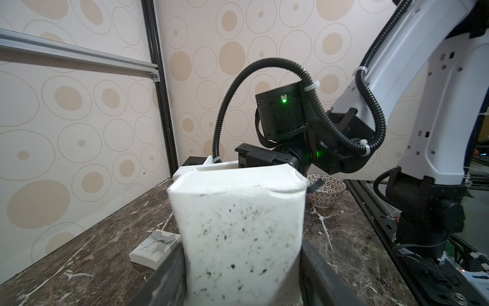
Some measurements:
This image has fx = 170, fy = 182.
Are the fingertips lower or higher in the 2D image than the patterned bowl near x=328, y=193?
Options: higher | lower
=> lower
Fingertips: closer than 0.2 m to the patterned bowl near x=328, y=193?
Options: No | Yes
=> No
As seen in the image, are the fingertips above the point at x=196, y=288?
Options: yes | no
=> yes
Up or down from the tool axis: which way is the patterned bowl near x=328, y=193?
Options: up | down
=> down
